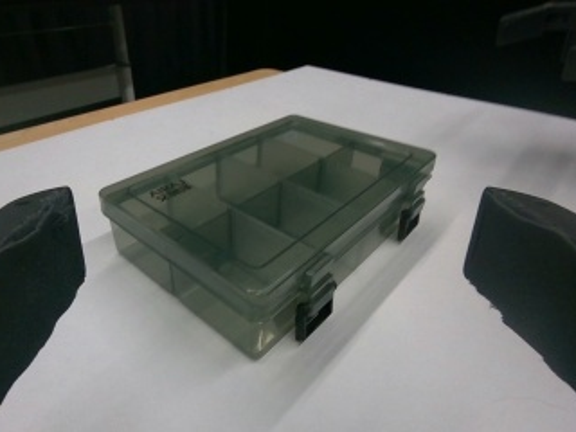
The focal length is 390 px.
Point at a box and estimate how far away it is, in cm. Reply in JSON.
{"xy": [247, 224], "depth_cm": 22.2}
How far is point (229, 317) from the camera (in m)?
0.191
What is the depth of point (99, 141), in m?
0.411
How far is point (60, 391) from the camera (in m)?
0.177
